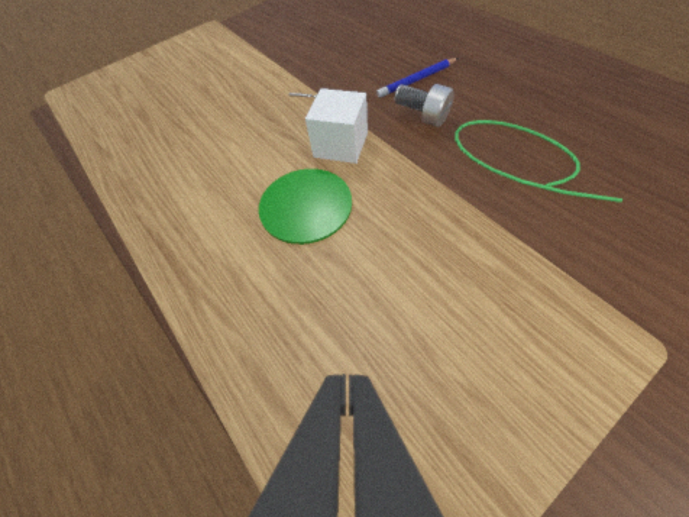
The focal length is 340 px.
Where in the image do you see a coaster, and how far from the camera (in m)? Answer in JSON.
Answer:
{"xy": [306, 206], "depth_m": 0.320}

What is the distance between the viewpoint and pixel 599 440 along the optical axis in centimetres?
20.8

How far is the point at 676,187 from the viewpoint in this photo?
30.0 centimetres

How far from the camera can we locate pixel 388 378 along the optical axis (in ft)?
0.781

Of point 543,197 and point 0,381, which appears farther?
point 0,381

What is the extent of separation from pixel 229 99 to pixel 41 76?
247.5cm

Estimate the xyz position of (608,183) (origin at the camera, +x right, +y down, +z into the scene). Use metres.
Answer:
(0.239, -0.068, 0.309)

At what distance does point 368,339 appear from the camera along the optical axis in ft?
0.832

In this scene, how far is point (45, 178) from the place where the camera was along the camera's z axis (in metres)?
1.566

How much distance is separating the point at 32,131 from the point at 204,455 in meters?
1.891

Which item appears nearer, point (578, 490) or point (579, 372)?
point (578, 490)

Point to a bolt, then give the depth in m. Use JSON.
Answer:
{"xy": [427, 102], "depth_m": 0.341}

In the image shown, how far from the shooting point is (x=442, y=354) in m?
0.243

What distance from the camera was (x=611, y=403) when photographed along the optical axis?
218 millimetres

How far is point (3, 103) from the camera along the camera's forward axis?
1.924 m

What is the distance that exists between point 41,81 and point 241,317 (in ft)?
8.679

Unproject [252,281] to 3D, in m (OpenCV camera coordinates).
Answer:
(-0.076, 0.019, 0.288)

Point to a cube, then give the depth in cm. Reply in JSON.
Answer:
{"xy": [337, 125], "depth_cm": 31.5}

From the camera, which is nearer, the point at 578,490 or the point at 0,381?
the point at 578,490

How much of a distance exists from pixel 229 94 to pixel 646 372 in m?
0.487
